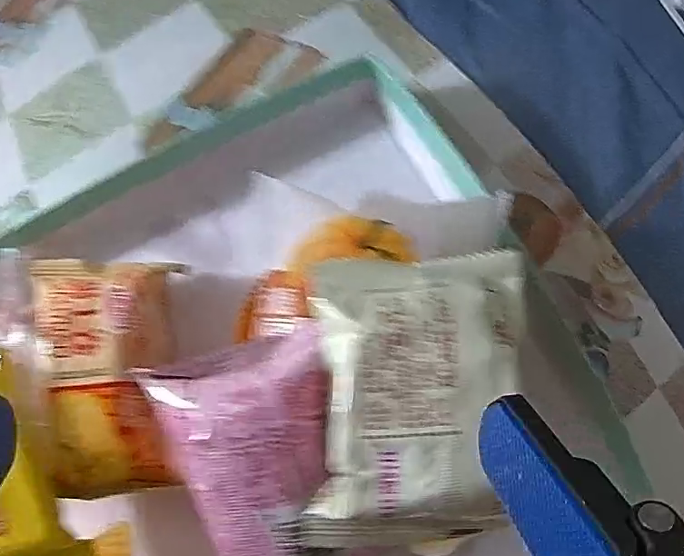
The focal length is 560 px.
> What's the z-distance of the pink pack at 259,454 from the camera? Report lengths in centimetres. Just the number.
15.4
> Kindly provide the distance between the pale green pack at 414,365 and the green-rimmed white tray at 424,136. Report lengths in centimetres. Just the number.
11.2
> Which one is deeper in the image, the green-rimmed white tray at 424,136 or the pale green pack at 414,365?
green-rimmed white tray
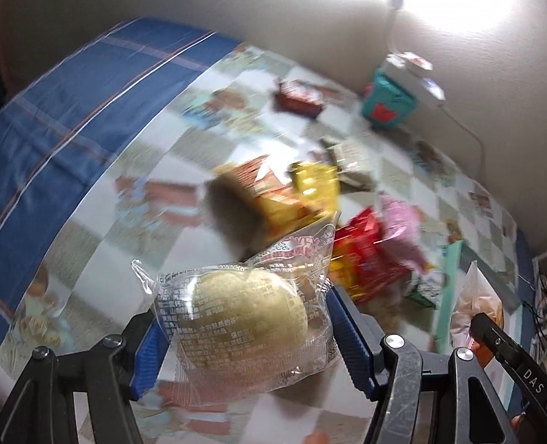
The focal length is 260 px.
> What's the z-distance of the checked cloth at 90,244 from the camera? Report lengths in centimetres. Just the number.
20.4
> Kindly provide the distance between the checked cloth at 90,244 and the spot at pixel 185,429. Report lengths in centimetres. Just the number.
19.1
> Which one is deeper in the image, the spot at pixel 76,161 or the spot at pixel 185,429?
spot at pixel 76,161
